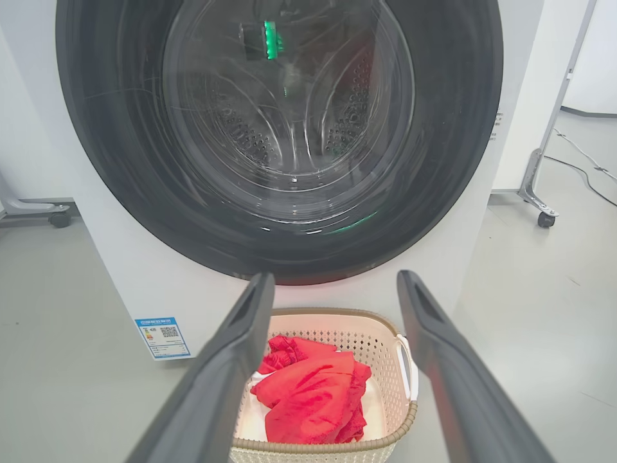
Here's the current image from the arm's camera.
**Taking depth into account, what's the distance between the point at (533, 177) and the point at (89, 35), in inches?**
48.8 inches.

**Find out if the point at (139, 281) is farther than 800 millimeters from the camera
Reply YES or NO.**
NO.

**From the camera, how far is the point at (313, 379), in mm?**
415 millimeters.

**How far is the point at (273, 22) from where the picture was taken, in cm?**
35.2 centimeters.

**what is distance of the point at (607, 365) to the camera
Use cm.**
63.6 centimeters.

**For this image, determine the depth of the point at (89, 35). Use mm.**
311 millimeters.

